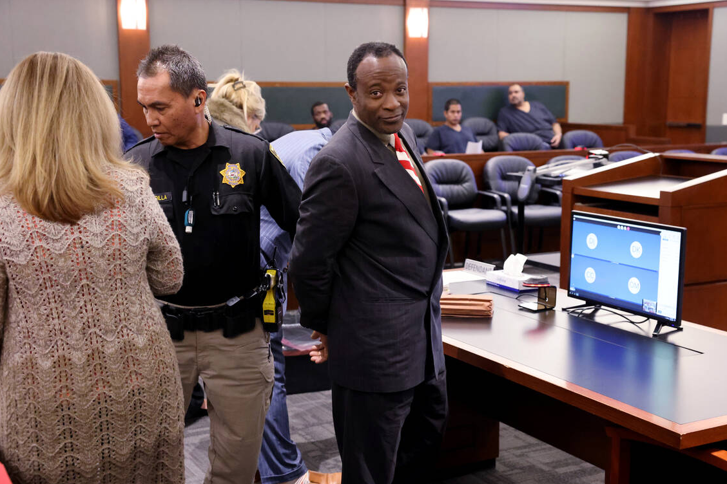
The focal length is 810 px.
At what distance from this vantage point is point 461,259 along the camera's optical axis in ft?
22.7

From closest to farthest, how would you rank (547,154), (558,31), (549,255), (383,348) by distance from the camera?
(383,348), (549,255), (547,154), (558,31)

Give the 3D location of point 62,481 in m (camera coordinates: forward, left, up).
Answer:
(1.57, 0.58, -0.46)

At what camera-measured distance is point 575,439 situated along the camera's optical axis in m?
2.59

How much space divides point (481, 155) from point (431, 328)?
5.07m

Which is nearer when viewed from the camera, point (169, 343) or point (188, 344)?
point (169, 343)

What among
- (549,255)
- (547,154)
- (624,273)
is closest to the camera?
(624,273)

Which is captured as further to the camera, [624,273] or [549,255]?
[549,255]

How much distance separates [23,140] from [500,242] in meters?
5.88

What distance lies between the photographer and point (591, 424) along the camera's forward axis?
2.52 meters

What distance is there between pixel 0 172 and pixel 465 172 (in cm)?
547

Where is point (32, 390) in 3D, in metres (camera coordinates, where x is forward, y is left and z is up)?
(1.52, 0.62, -0.28)

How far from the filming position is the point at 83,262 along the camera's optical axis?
1519 millimetres

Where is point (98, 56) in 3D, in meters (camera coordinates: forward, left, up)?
(8.74, 2.83, 1.99)

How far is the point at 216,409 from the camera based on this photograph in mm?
2150

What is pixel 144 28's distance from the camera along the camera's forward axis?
8755 millimetres

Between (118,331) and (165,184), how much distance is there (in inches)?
25.4

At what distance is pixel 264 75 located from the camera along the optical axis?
9.50 metres

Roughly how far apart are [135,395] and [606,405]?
1057 millimetres

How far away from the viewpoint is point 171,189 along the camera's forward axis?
6.95 feet

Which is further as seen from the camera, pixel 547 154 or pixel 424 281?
pixel 547 154

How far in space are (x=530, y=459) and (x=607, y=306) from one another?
2.74 ft

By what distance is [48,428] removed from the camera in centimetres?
154
